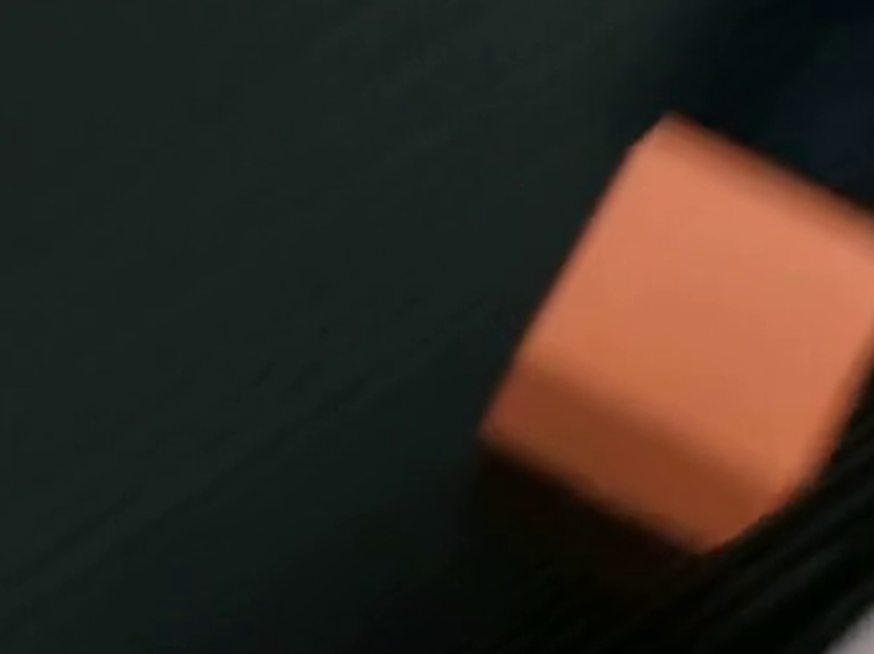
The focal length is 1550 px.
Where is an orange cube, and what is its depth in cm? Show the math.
Location: (706, 330)
Opposite edges: (565, 267), (844, 417)
Apparent size = √((844 − 565)² + (417 − 267)²) = 317 px
Real size ≈ 4.4 cm
Depth = focal length × real size ÷ apparent size = 1550 × 4.4 ÷ 317 = 21.5 cm
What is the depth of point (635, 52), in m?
0.276
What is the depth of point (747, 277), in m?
0.221
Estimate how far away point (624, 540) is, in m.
0.247
